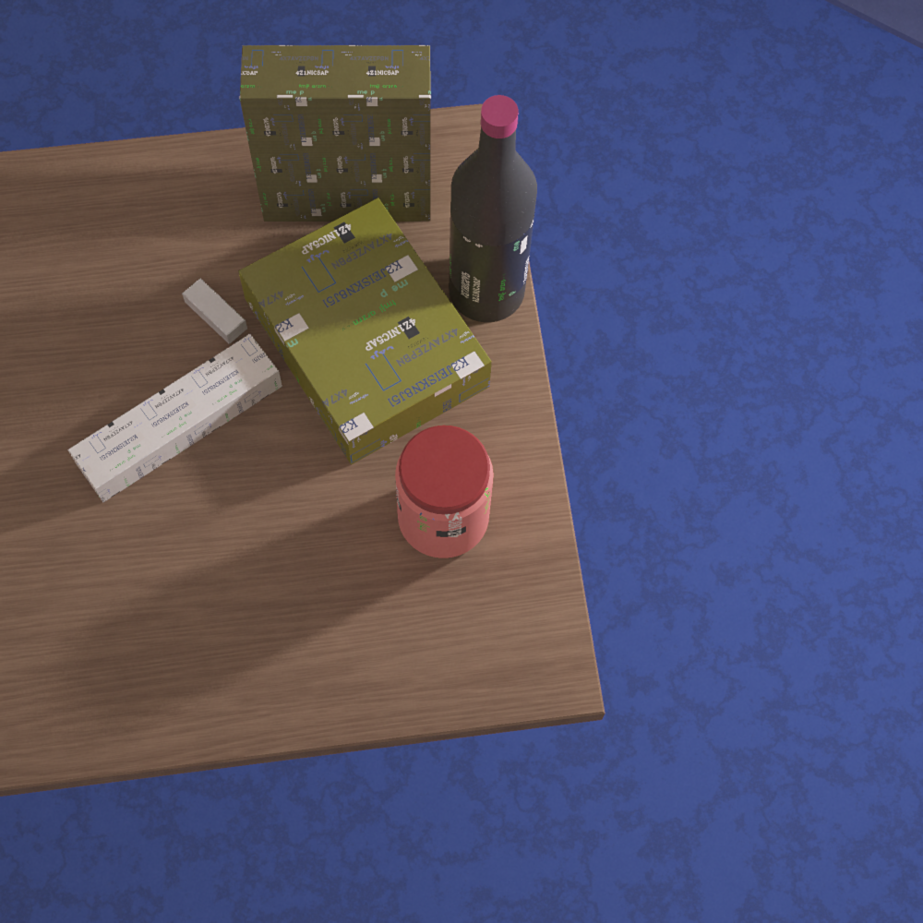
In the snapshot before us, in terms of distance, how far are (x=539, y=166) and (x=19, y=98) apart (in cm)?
89.6

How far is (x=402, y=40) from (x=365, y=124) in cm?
134.4

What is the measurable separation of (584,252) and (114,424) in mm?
1250

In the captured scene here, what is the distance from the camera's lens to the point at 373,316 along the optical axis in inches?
55.86

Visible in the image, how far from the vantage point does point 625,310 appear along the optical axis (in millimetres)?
2451

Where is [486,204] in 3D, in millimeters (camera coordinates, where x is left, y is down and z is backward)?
(-22, -221, -1298)

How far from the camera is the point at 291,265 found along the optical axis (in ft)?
4.71

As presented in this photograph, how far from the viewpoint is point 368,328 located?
1.41 meters

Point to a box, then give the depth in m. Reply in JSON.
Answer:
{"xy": [175, 417], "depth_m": 1.401}

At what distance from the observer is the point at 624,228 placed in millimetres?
2507

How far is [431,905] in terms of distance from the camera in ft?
6.89

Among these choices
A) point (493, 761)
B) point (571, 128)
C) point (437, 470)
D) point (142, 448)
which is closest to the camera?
point (437, 470)

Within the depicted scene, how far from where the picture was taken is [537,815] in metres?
2.15

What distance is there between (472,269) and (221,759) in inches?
19.51

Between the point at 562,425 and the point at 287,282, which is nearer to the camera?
the point at 287,282

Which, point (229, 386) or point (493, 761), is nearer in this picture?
point (229, 386)

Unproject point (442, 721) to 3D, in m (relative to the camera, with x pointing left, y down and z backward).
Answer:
(0.017, 0.230, -1.338)

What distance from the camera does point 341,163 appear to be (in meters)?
1.43
